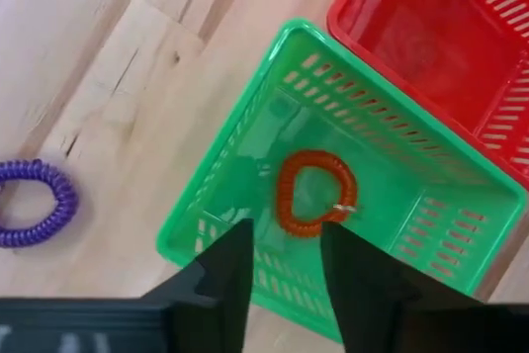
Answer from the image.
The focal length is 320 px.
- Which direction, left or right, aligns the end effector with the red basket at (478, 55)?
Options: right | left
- right
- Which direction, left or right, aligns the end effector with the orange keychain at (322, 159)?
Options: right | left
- right
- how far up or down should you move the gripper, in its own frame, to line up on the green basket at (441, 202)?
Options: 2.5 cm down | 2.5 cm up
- 2.5 cm down
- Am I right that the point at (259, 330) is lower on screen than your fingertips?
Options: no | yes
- yes
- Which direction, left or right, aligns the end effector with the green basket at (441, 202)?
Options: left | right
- right
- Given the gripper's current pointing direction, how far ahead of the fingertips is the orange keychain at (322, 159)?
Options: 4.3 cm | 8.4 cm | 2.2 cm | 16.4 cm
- 8.4 cm
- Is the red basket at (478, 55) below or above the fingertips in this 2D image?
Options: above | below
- above
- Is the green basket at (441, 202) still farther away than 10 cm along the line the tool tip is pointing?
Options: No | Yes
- No
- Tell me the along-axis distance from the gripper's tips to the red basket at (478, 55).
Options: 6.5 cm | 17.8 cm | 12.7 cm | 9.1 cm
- 12.7 cm
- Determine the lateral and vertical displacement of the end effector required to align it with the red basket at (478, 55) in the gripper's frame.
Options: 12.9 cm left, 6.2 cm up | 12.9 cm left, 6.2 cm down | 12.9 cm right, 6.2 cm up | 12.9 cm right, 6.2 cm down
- 12.9 cm right, 6.2 cm up
